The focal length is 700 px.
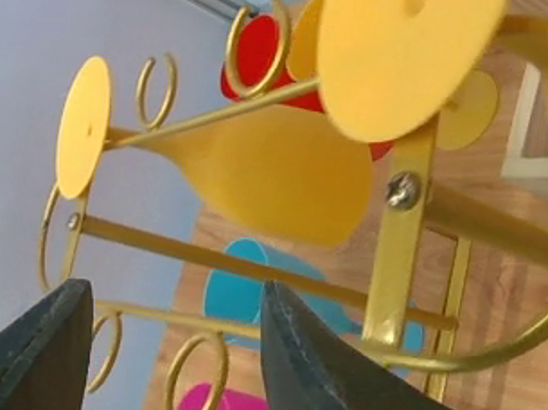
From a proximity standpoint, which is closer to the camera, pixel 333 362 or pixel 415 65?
pixel 333 362

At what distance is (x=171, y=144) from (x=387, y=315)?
0.24 m

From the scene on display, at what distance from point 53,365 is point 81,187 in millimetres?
245

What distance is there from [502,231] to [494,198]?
40.9cm

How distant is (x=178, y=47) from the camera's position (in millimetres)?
1025

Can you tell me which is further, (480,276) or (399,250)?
(480,276)

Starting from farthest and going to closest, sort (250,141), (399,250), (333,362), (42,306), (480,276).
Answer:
(480,276) → (250,141) → (399,250) → (42,306) → (333,362)

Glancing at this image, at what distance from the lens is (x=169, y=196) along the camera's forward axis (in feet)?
3.35

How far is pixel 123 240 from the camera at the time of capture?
0.36m

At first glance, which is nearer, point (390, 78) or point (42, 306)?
point (42, 306)

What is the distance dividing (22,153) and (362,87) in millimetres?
808

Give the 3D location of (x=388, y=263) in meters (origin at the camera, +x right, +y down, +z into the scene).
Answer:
(0.026, 0.014, 0.166)

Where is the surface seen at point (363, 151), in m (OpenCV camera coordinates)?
(0.051, -0.030, 0.409)

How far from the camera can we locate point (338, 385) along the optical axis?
91 millimetres

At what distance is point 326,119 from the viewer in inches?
16.17

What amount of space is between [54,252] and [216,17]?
16.83 inches

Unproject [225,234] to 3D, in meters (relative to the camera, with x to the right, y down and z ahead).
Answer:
(-0.064, 0.038, 0.898)

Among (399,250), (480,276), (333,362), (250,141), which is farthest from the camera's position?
(480,276)

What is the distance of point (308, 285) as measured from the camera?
1.431 ft

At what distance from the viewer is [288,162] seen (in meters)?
0.39

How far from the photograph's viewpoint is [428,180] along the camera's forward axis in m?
0.17

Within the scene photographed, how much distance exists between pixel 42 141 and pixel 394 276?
0.83 meters

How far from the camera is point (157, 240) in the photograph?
1.237ft
